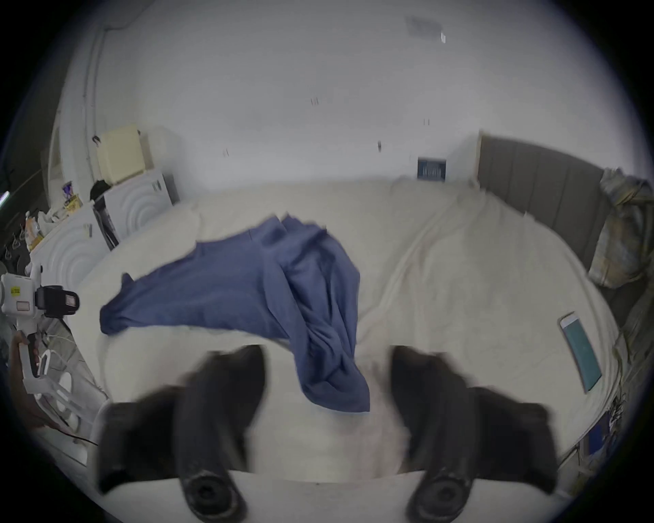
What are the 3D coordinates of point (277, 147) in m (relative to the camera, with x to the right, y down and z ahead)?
(-0.298, -0.685, 1.010)

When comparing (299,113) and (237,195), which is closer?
(299,113)

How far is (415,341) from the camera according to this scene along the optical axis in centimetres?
23.6

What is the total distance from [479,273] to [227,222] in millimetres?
820

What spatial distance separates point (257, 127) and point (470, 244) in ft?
4.04

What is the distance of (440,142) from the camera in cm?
85.3

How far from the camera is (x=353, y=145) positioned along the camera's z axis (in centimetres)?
95.7

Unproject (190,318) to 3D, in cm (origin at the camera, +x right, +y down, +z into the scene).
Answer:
(-24.3, 10.2, 28.1)

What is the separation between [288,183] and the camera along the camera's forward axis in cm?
112.7

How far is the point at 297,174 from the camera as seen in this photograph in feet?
3.58

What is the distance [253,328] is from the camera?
269mm

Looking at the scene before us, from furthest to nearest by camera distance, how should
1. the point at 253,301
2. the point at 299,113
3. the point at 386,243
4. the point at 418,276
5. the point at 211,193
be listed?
the point at 211,193 → the point at 299,113 → the point at 386,243 → the point at 418,276 → the point at 253,301

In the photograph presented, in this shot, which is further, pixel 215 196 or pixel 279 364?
pixel 215 196

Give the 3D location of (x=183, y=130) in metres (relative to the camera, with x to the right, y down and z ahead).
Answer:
(-1.060, -0.970, 0.954)

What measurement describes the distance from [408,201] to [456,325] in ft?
1.94

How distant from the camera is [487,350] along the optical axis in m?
0.19

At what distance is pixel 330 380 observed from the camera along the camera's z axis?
0.626 feet

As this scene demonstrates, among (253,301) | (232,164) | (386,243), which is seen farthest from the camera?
(232,164)

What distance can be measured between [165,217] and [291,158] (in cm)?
95.9

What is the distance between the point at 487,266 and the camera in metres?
0.33

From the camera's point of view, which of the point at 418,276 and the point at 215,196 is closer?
the point at 418,276

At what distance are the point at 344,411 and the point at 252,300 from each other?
0.707 ft

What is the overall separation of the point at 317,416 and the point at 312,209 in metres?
0.64
